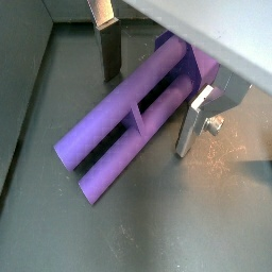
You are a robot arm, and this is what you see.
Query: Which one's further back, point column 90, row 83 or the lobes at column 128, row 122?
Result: point column 90, row 83
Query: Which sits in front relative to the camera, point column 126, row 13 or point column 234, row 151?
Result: point column 234, row 151
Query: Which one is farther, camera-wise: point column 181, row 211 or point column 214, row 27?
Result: point column 181, row 211
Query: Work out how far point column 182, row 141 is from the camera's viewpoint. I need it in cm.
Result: around 13.2 cm
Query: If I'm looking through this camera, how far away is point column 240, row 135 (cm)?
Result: around 14.3 cm
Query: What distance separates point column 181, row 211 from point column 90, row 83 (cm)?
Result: around 12.2 cm
